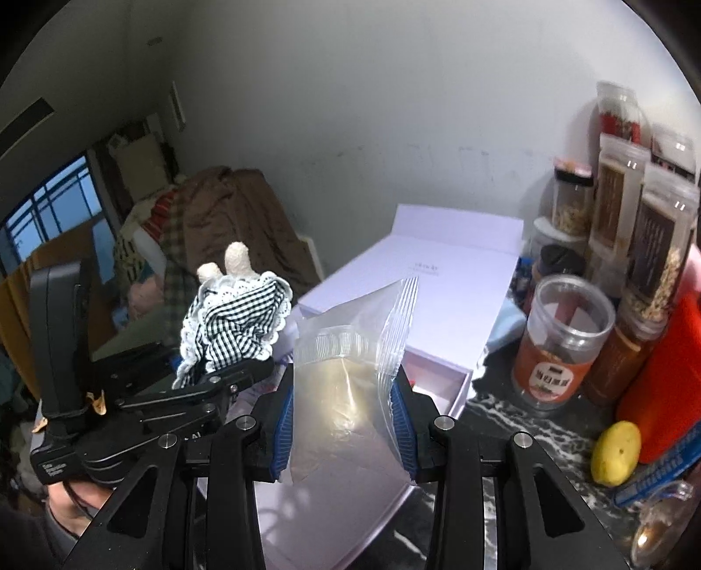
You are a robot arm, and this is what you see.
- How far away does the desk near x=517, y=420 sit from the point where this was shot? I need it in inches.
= 8.1
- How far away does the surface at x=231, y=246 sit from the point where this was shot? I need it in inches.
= 7.5
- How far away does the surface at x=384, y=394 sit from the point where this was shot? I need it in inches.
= 4.0
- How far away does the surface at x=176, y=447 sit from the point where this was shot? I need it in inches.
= 2.4
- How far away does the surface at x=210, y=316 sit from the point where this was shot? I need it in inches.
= 6.2
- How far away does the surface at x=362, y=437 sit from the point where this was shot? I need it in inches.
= 3.7
